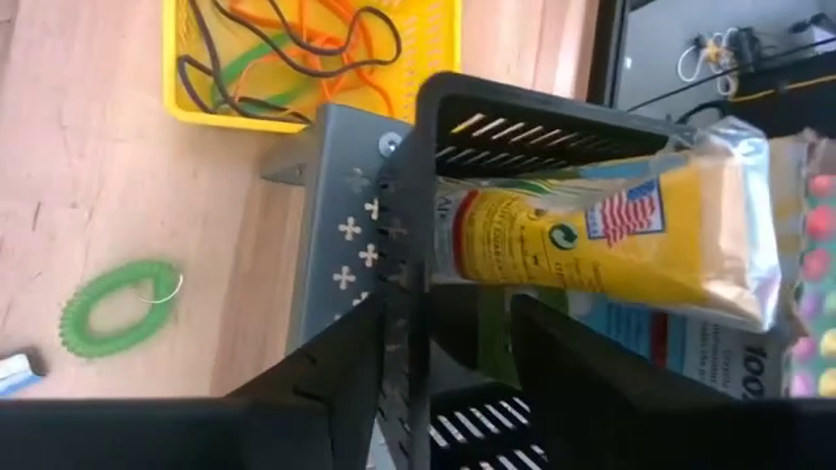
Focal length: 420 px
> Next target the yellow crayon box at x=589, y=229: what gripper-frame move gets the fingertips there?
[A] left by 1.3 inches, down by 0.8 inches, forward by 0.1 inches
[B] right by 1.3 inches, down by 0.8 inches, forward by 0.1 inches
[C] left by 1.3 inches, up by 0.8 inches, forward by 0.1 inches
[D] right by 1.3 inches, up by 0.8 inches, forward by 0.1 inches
[D]
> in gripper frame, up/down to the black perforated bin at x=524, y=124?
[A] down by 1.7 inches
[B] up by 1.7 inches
[B]
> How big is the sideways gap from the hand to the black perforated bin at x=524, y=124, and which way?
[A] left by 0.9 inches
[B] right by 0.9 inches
[B]
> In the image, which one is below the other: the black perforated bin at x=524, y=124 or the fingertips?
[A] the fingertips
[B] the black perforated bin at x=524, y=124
[A]
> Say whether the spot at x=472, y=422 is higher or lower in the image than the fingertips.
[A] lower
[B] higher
[A]
